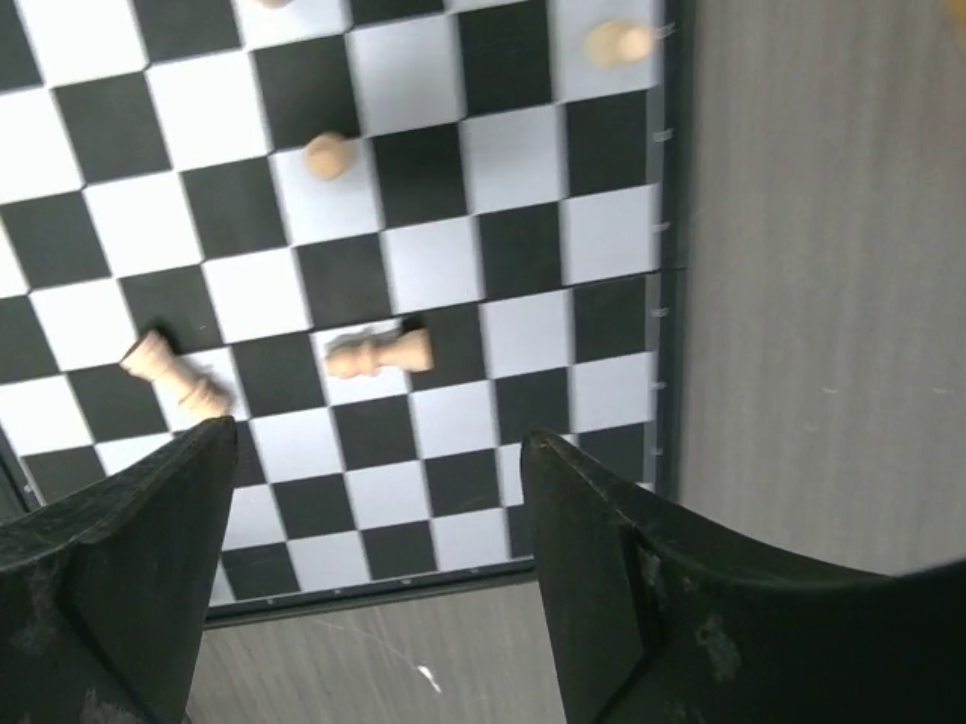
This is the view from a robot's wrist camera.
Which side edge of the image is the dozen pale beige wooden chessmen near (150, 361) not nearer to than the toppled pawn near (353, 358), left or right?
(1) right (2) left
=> 1
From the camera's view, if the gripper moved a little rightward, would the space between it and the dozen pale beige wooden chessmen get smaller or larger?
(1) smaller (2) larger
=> 2
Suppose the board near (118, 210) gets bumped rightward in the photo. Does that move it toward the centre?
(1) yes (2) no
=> 1
